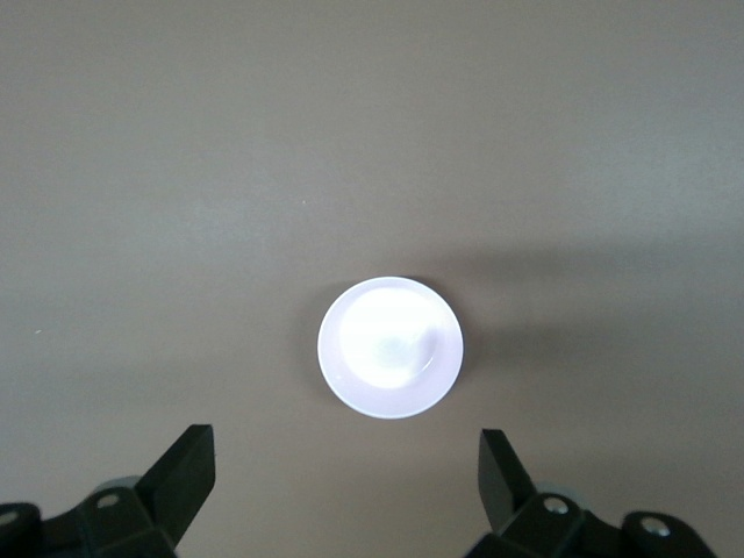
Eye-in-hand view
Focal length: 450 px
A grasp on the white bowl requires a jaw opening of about 12 cm.
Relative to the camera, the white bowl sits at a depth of 41 cm.
